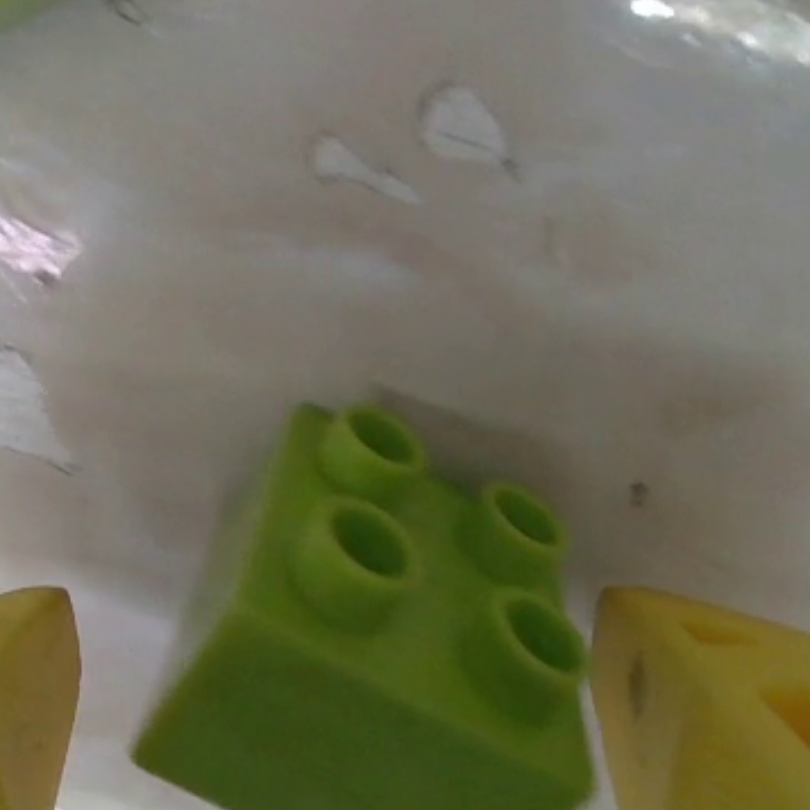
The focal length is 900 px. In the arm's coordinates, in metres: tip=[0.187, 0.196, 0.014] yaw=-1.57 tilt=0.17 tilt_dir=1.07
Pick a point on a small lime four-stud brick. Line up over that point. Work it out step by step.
Small lime four-stud brick: pixel (386, 652)
Spot straight below the gripper: (335, 632)
Offset right in the image ~ 0.006 m
Offset up in the image ~ 0.015 m, ignoring height (the point only appears below the landing spot because of the viewpoint)
Image right, in the arm's axes = (cos(yaw), sin(yaw)) = (cos(-1.57), sin(-1.57)) = (0.001, -1.000)
Image up, in the arm's axes = (-sin(yaw), cos(yaw)) = (1.000, 0.001)
Move = offset right * image right + offset up * image up = 0.006 * (0.001, -1.000) + 0.015 * (1.000, 0.001) = (0.015, -0.006) m
Target = tip + move = (0.187, 0.196) + (0.015, -0.006) = (0.202, 0.190) m
Length of the move = sqrt(0.015**2 + (-0.006)**2) = 0.016 m
Already lined up (within 0.02 m)? 0.016 < 0.02, so yes
